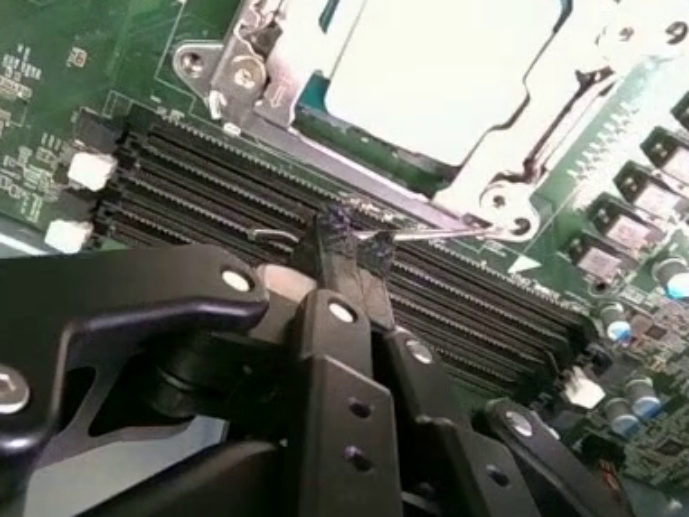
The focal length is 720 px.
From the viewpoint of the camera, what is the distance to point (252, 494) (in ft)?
0.258

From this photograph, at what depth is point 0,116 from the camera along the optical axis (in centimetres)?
17.6

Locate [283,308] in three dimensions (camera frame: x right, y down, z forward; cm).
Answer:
(-1.1, 0.9, 12.2)

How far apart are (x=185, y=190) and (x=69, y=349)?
106mm

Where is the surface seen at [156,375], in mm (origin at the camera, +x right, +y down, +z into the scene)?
(-28, 17, 104)

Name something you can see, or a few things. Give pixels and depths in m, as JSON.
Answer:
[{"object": "thin metal lever", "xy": [447, 232], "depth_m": 0.196}]

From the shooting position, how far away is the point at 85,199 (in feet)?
0.559

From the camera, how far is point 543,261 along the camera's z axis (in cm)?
20.3

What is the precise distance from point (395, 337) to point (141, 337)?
0.161 ft

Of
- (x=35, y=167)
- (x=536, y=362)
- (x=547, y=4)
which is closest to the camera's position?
(x=547, y=4)

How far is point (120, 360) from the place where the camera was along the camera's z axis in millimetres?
96

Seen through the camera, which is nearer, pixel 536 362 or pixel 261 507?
pixel 261 507

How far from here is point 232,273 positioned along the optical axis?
0.380 ft

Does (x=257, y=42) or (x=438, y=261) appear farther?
(x=438, y=261)

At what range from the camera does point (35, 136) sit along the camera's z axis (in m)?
0.179

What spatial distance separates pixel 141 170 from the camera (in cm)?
17.9

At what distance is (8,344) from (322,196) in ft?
0.399

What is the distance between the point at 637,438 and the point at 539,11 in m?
0.148
